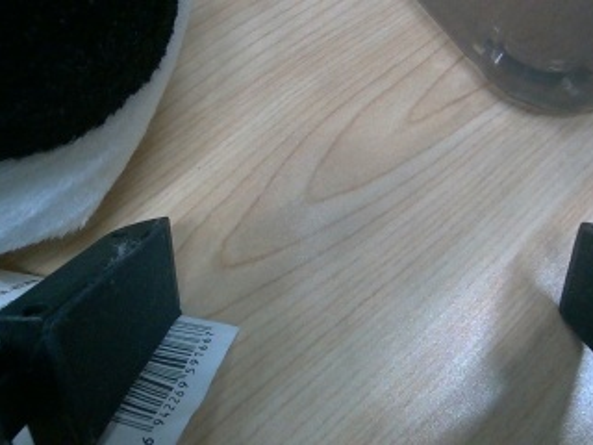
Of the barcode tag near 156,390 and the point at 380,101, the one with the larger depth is the point at 380,101.
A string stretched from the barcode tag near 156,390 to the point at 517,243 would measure 0.090 metres.
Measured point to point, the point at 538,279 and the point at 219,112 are 0.099 metres apart.
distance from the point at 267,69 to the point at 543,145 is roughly 0.087 metres
